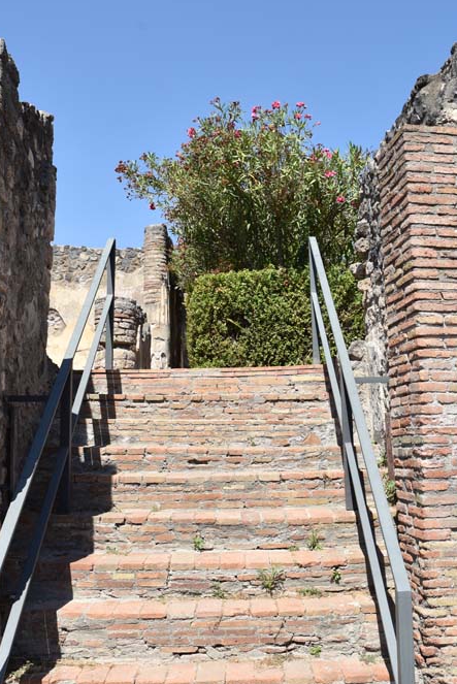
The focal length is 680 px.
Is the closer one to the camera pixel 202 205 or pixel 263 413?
pixel 263 413

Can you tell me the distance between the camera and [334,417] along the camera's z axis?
514 cm

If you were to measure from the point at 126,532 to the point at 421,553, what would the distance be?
1.73 m

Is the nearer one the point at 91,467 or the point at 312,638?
the point at 312,638

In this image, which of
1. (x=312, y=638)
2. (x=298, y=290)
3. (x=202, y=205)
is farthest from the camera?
(x=202, y=205)

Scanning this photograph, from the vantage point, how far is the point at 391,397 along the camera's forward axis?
425 cm

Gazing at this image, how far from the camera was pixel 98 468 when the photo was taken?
15.6 ft

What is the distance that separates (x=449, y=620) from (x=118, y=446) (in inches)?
99.6

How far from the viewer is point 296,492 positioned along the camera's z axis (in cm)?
446

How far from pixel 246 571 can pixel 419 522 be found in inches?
39.6

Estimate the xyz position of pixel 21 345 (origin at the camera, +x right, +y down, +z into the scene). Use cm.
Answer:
(-126, 2, 423)

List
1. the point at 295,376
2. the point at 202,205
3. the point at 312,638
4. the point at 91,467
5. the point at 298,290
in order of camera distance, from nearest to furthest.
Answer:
the point at 312,638
the point at 91,467
the point at 295,376
the point at 298,290
the point at 202,205

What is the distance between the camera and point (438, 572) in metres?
3.64

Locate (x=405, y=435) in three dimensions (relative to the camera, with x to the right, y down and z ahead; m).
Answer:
(1.05, 0.55, 4.01)

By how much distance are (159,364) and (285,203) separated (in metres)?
4.94

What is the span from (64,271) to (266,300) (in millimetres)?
8921

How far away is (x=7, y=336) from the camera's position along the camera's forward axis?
3.94m

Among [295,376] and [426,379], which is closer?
[426,379]

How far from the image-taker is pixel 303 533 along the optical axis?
4.16 m

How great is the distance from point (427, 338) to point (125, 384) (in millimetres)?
2790

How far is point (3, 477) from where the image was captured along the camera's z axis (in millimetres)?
3796

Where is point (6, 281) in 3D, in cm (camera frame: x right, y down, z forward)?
(-124, -34, 390)

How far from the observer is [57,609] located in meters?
3.65
